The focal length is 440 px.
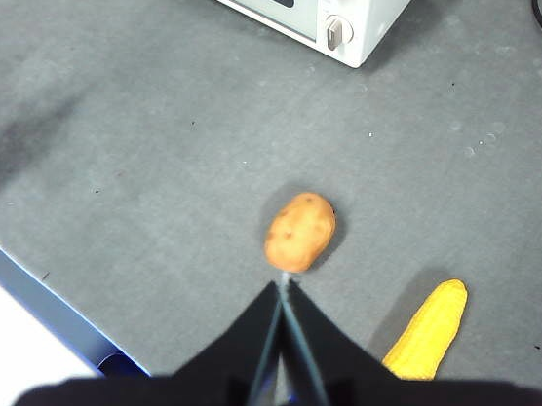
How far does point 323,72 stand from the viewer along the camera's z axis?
0.58 m

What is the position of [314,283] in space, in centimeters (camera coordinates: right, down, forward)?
(4.7, 8.8, 47.6)

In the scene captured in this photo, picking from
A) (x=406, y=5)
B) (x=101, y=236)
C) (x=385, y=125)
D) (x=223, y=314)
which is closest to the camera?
(x=223, y=314)

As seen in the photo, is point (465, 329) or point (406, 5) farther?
point (406, 5)

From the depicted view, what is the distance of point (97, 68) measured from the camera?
0.61 metres

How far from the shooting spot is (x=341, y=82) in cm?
57.6

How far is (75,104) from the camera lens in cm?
58.5

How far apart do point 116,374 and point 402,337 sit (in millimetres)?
292

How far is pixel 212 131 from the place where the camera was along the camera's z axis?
21.98 inches

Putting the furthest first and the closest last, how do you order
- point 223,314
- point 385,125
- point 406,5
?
point 406,5, point 385,125, point 223,314

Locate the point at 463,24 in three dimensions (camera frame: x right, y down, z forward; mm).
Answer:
(264, -245, 601)

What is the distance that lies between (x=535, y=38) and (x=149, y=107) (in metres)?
0.52

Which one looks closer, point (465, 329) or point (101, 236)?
point (465, 329)

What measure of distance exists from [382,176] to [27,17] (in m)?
0.56

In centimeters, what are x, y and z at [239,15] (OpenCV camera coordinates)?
(-4.5, -26.7, 63.0)

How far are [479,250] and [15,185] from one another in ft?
1.79

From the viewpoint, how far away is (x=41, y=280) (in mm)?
495

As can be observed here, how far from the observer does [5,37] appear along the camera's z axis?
0.64 meters

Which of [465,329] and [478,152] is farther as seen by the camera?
[478,152]

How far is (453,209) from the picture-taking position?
0.50 meters

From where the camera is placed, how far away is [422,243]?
48.6 centimetres

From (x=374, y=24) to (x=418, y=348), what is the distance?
0.36m

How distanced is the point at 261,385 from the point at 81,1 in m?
0.71
